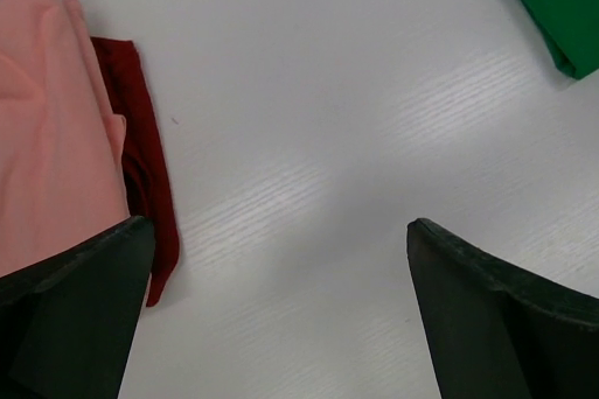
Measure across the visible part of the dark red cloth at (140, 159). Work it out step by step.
Real span ≈ 18.6 cm
Edges: (115, 41), (166, 282)
Apparent span = √((166 − 115)² + (282 − 41)²) = 246 px
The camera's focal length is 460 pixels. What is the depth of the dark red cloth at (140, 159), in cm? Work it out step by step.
Distance from the camera = focal length × real span ÷ apparent span = 460 × 18.6 ÷ 246 = 34.8 cm
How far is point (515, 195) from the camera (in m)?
0.331
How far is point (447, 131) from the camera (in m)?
0.337
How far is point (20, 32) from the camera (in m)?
0.299
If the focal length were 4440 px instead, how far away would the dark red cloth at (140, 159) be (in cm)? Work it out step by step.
Distance from the camera = focal length × real span ÷ apparent span = 4440 × 18.6 ÷ 246 = 335.7 cm
